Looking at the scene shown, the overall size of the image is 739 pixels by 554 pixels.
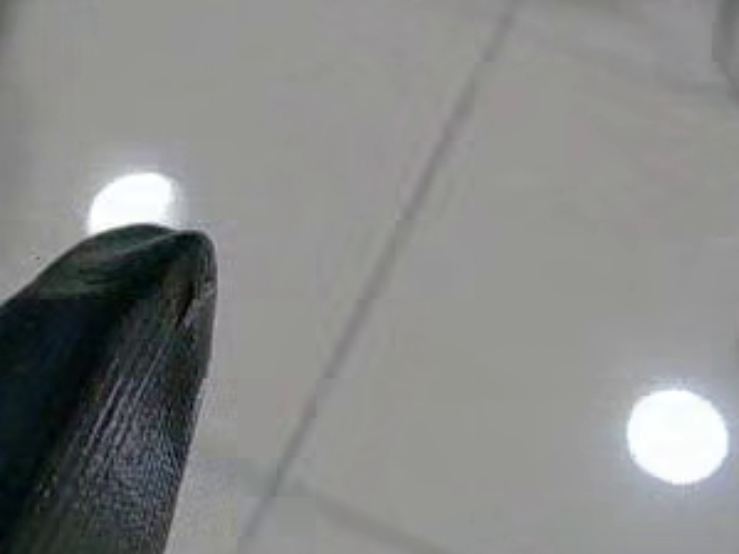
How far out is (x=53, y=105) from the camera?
3.284 feet

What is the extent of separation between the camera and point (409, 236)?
945mm

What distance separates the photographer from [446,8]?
1075 millimetres

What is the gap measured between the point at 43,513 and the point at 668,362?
87.3cm

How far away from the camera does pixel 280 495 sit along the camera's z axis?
84.1cm

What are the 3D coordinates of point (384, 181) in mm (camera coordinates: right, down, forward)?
(14, -93, 973)

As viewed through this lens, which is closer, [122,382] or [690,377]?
[122,382]

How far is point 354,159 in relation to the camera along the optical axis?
0.982m

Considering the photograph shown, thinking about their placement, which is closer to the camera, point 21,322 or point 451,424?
point 21,322

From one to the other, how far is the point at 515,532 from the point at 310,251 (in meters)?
0.307

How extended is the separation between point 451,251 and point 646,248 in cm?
18.7

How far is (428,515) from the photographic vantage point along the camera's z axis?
834mm

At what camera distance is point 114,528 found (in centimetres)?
8.2

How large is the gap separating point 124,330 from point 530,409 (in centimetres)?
81.6

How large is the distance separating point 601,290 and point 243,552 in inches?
15.02

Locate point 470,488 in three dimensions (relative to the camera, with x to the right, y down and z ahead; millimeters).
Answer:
(84, 171, 844)

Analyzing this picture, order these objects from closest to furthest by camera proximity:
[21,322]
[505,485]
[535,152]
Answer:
[21,322] → [505,485] → [535,152]

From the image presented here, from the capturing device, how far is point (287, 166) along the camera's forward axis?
97.7 centimetres

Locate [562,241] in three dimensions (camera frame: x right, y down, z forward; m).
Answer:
(0.182, -0.035, 0.945)

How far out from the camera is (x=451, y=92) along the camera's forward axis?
1.022 metres

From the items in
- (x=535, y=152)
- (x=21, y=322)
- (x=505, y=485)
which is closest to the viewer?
(x=21, y=322)

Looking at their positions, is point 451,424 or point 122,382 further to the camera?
point 451,424

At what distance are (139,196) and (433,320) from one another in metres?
0.297
